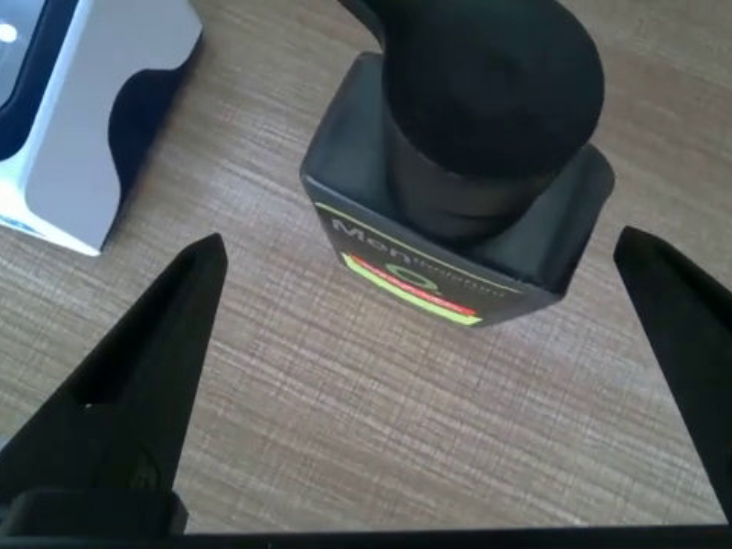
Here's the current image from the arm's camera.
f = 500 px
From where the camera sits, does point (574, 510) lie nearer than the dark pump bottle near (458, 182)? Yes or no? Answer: No.
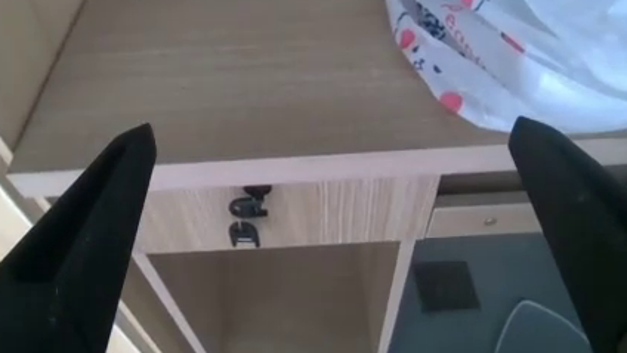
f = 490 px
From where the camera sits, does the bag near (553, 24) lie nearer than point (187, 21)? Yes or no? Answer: Yes.
